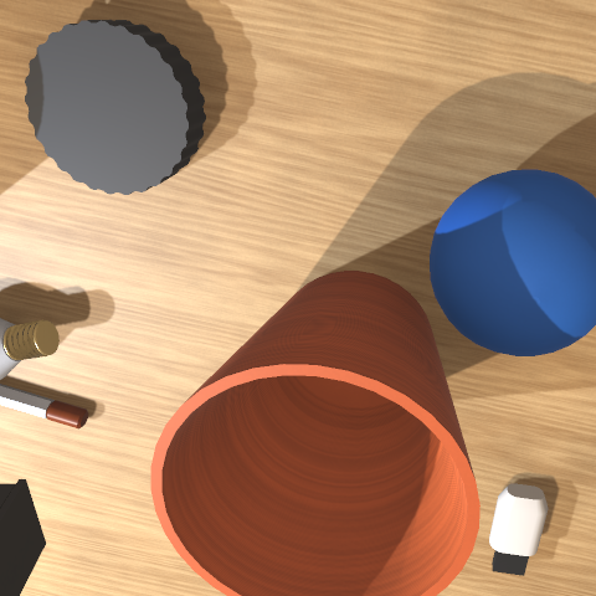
Q: How far is it from the fingertips to the ball in centimetres?
A: Approx. 9cm.
Q: Operator question: is the plug on the right of the gripper? Yes or no?
A: Yes.
Q: side-to-side offset of the cup from fingertips
I need it in centimetres.
A: Left 1cm.
Q: Which is nearer the gripper: the bulb, or the cap?
A: The cap.
